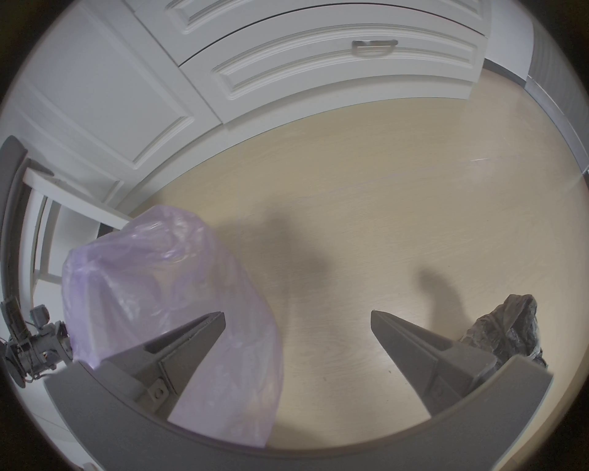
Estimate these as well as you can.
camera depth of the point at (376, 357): 183 mm
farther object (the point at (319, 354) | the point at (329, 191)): The point at (329, 191)
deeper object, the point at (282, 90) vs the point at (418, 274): The point at (282, 90)
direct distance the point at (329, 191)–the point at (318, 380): 323 mm
